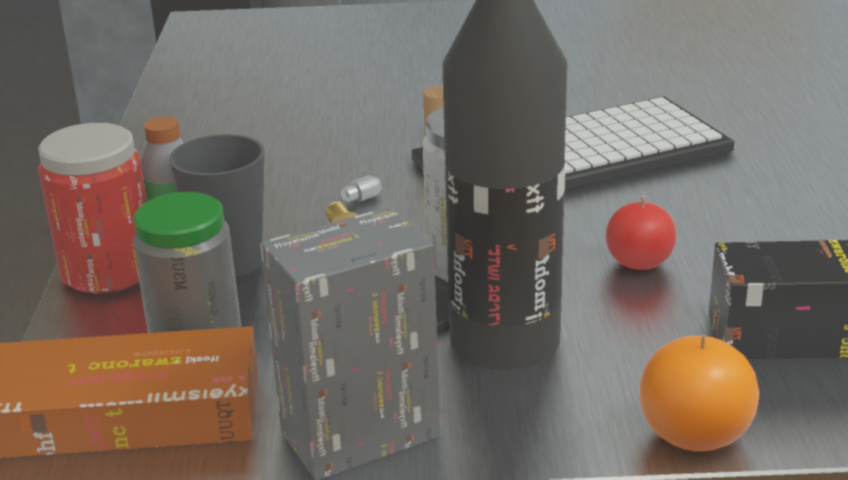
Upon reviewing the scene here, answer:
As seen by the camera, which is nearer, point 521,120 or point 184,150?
point 521,120

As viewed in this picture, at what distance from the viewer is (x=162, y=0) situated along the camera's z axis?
2.35 metres

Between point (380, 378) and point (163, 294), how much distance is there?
210 millimetres

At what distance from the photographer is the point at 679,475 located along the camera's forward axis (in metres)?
0.85

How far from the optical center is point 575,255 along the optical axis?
111.4 centimetres

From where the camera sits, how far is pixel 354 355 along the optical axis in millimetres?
828

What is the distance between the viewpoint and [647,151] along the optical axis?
4.117 feet

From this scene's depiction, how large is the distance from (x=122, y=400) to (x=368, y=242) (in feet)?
0.70

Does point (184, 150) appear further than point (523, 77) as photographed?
Yes

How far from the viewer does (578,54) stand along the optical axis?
1.54 meters

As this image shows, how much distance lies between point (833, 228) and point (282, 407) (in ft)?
1.80

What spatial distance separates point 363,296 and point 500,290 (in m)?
0.15

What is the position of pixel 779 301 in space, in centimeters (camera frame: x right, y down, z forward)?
(26.5, 4.6, 94.1)

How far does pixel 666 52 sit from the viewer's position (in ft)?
5.03

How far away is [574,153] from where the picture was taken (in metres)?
1.26

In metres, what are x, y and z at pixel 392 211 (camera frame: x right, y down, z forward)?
(-0.021, -0.019, 0.862)

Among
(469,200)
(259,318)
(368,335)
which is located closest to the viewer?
(368,335)
